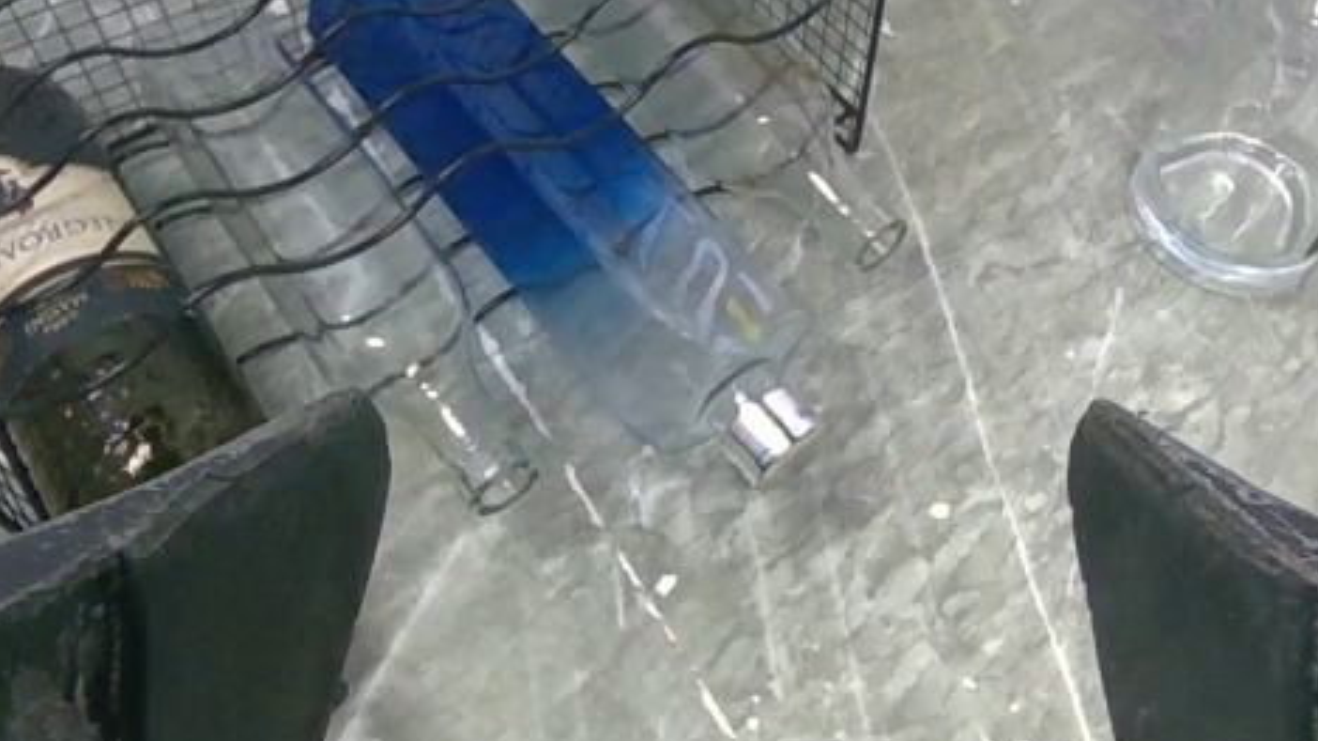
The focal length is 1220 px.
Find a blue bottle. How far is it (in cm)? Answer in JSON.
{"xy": [657, 305], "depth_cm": 43.9}
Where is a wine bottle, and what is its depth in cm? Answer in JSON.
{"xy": [116, 390], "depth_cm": 40.6}
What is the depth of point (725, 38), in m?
0.60
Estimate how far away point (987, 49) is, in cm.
63.3
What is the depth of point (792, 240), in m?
0.55
